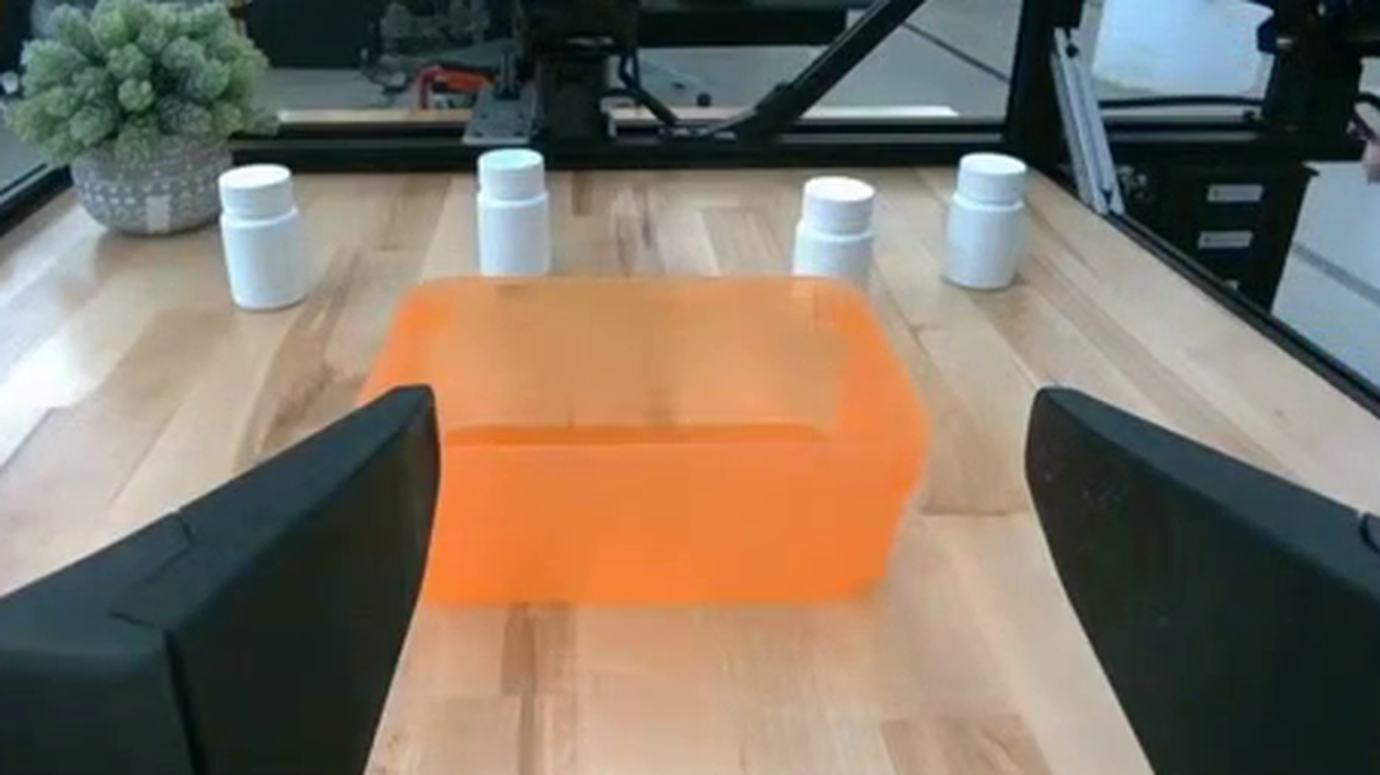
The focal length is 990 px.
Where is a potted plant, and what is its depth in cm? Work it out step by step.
Location: (132, 110)
Edges: (73, 171), (231, 25)
Span in pixels = sqrt((231 - 73)^2 + (171 - 25)^2) = 215 px
Actual span ≈ 13.8 cm
Distance = focal length * actual span / span in pixels = 990 * 13.8 / 215 = 63.5 cm
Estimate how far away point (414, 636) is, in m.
0.336
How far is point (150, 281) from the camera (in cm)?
58.9
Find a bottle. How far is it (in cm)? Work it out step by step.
Location: (265, 247)
Edges: (249, 165), (277, 308)
Span in pixels = sqrt((277 - 249)^2 + (308 - 165)^2) = 146 px
Actual span ≈ 8.2 cm
Distance = focal length * actual span / span in pixels = 990 * 8.2 / 146 = 55.6 cm
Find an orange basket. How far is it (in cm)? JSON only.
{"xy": [685, 417], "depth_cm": 44.9}
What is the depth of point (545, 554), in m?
0.339
